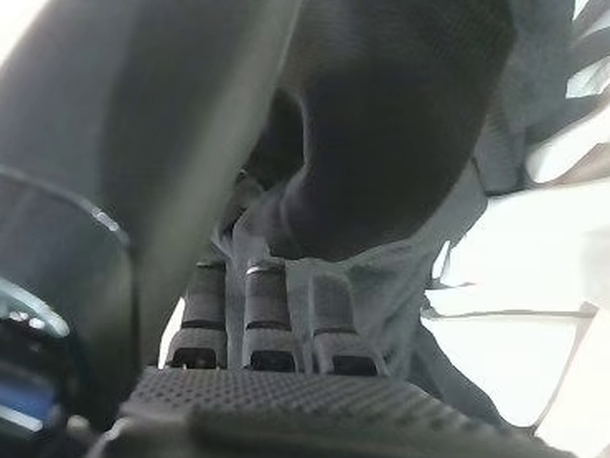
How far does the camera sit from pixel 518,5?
Estimated at 18.3cm.

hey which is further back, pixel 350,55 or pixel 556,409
Pixel 556,409.

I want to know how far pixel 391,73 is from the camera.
Its depth is about 18.1cm.

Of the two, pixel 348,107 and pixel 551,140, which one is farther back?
I think pixel 551,140.

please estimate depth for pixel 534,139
Depth: 23.1cm.

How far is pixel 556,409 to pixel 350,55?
19.2cm

